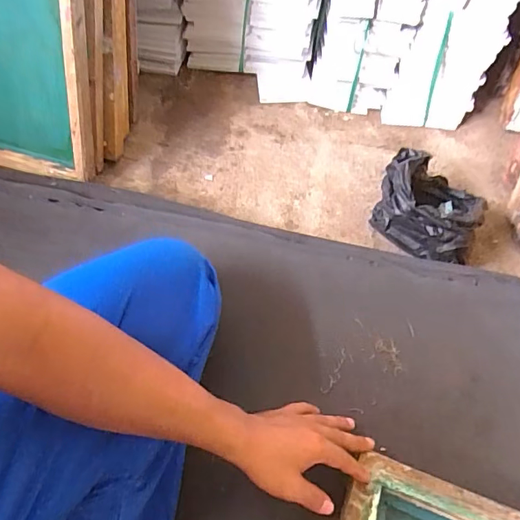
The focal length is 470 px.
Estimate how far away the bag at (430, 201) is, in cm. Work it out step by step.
Opposite edges: (381, 180), (481, 224)
True size ≈ 18.4 cm
Size in pixels = √((481 − 381)² + (224 − 180)²) = 109 px
Distance from the camera = focal length × true size / size in pixels = 470 × 18.4 / 109 = 79.3 cm
